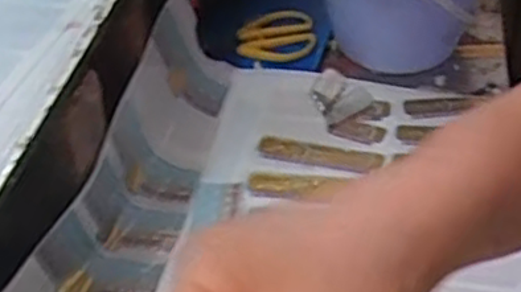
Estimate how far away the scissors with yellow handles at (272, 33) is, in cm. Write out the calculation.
Edge pixels: (236, 49), (315, 33)
True span ~ 6.8 cm
Apparent span = sqrt((315 - 236)**2 + (49 - 33)**2) = 81 px
Focal length ~ 780 px
Distance = focal length * true span / apparent span = 780 * 6.8 / 81 = 65.5 cm
